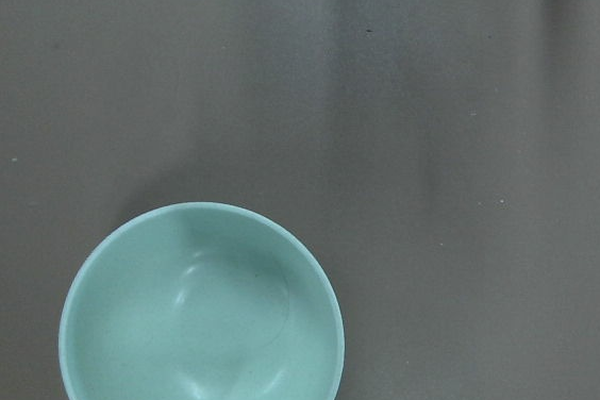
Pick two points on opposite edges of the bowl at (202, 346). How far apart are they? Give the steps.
Real size: about 13.4 cm
Opposite edges: (59, 342), (343, 342)
Size in the image = 343 - 59 = 284 px
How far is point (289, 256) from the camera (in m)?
0.251
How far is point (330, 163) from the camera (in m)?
0.288
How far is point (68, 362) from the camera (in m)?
0.232
